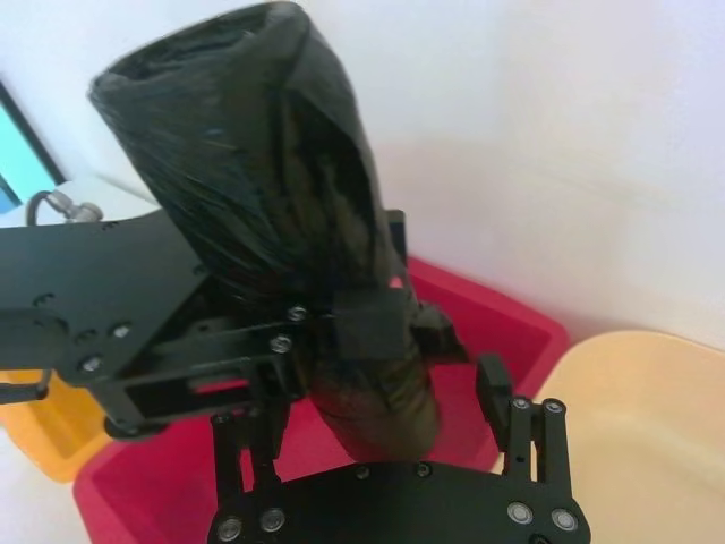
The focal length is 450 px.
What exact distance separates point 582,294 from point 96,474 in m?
0.292

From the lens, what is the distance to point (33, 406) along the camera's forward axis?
0.907 ft

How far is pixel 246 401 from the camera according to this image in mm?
123

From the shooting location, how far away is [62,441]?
0.861 ft

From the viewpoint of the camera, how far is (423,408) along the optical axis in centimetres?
14.7

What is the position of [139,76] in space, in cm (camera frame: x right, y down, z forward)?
(-4.0, -3.5, 7.8)

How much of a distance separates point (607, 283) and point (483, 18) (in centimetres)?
15.3

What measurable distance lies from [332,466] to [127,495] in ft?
0.402

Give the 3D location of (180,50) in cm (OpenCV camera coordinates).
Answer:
(-3.3, -3.9, 7.9)

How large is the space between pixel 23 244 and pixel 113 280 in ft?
0.150

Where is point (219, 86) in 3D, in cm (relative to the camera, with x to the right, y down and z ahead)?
(-2.4, -3.0, 7.3)

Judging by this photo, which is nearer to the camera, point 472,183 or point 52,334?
point 52,334

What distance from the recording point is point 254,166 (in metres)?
0.092

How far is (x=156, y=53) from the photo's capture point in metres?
0.080

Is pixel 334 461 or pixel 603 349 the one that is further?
pixel 334 461

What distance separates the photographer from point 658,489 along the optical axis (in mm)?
252

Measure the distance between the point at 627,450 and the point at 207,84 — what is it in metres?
0.304

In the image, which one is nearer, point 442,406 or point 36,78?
point 442,406

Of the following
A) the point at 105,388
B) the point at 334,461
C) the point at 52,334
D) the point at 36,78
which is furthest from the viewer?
the point at 36,78

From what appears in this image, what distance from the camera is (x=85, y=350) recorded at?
0.117 metres

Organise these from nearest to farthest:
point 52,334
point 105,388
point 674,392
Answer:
point 105,388 < point 52,334 < point 674,392

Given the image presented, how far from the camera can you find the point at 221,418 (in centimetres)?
12.3

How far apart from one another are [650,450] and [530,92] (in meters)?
0.222
